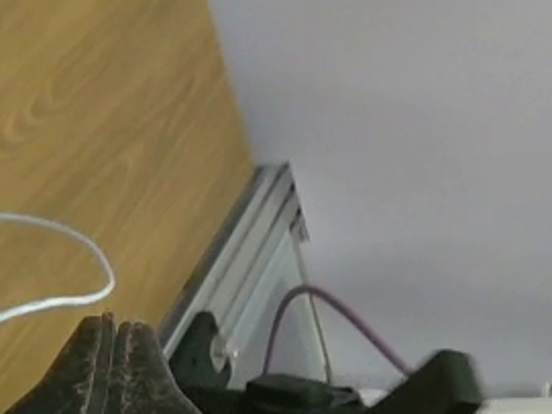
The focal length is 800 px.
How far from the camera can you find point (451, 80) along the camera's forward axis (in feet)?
2.30

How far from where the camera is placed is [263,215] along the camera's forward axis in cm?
76.1

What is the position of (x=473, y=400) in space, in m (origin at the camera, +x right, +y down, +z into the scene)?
(0.055, 0.055, 0.235)

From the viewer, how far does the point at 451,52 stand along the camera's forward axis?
27.12 inches

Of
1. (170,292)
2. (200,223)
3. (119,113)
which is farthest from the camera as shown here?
(200,223)

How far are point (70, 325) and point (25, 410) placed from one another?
38.7 cm

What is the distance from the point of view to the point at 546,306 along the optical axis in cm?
80.5

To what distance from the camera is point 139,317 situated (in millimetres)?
546

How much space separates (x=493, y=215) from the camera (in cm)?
76.5

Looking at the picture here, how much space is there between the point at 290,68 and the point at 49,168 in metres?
0.33

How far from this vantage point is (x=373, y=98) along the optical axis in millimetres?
730

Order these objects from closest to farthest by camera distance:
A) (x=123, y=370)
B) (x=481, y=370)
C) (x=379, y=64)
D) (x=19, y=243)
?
(x=123, y=370) < (x=19, y=243) < (x=379, y=64) < (x=481, y=370)

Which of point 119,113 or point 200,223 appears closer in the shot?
point 119,113

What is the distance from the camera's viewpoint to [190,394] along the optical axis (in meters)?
0.55

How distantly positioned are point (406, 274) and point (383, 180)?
0.366ft

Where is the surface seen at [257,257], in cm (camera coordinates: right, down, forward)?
(-1.8, 4.7, 74.6)

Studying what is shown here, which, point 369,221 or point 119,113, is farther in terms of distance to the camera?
point 369,221

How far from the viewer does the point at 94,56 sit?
1.667 ft

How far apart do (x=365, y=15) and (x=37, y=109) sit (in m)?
0.34

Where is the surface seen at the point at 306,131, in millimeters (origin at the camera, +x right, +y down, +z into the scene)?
(27, -70, 766)

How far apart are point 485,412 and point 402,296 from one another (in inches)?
13.66

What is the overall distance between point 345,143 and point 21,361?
0.42 m

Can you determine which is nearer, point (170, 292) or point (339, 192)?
point (170, 292)
